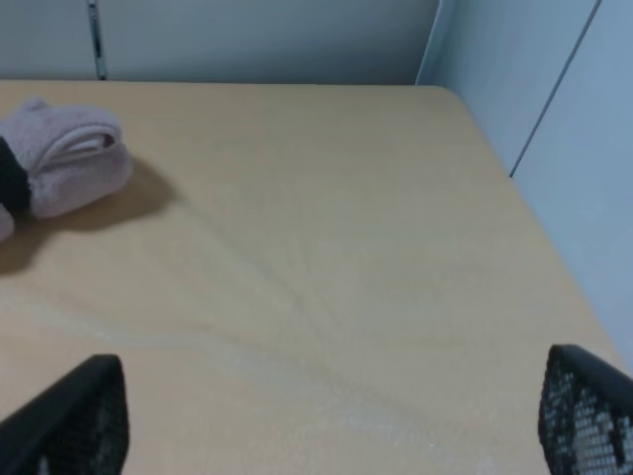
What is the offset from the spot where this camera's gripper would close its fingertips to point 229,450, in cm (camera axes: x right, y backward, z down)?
(-5.9, -26.6, 10.5)

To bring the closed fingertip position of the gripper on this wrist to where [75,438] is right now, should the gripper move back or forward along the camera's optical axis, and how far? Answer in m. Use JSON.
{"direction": "back", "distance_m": 0.031}

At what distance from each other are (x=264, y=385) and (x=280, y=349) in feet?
0.104

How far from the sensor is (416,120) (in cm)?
67.6

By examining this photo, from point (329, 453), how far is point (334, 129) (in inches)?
14.02

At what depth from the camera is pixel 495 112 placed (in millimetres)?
651

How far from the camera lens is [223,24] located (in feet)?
2.116

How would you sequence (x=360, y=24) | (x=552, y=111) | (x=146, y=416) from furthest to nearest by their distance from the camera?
(x=360, y=24) > (x=552, y=111) > (x=146, y=416)

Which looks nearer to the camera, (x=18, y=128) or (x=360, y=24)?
(x=18, y=128)

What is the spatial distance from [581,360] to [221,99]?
585 millimetres

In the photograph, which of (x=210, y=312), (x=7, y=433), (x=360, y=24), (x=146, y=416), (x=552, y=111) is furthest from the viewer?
(x=360, y=24)

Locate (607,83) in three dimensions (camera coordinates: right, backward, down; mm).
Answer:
(230, -485, -124)

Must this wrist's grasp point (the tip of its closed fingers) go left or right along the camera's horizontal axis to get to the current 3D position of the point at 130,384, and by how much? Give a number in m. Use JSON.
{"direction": "left", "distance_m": 0.036}

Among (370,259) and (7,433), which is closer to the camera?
(7,433)

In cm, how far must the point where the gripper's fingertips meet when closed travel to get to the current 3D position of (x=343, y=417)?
30.8

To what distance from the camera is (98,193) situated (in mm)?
491

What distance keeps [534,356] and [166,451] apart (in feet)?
0.925

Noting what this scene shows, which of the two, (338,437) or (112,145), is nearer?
(338,437)

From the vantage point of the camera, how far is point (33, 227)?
487mm

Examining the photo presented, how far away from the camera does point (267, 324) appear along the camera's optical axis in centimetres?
45.7

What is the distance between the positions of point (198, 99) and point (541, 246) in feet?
1.235

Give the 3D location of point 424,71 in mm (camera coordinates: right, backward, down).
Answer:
(134, -767, -211)

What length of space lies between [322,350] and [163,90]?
0.351 m

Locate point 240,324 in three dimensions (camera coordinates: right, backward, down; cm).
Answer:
(-5.9, -45.3, 6.4)

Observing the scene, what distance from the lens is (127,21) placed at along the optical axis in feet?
2.016

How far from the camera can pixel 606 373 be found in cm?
10.3

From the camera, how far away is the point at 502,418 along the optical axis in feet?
1.417
